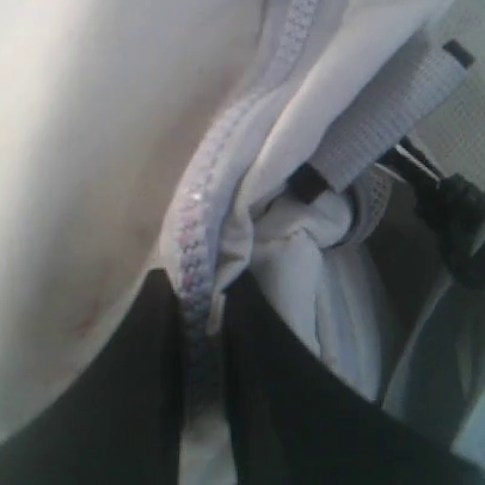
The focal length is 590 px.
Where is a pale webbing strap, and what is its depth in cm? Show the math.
Position in the image: (397, 97)
Edges: (363, 91), (405, 133)
Size in the image = sqrt((405 - 363)^2 + (133 - 91)^2) = 59 px
True size ≈ 1.2 cm
Distance = focal length * true size / size in the image = 590 * 1.2 / 59 = 12.0 cm
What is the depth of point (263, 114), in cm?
11.3
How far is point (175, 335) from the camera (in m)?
0.099
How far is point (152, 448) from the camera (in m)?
0.065
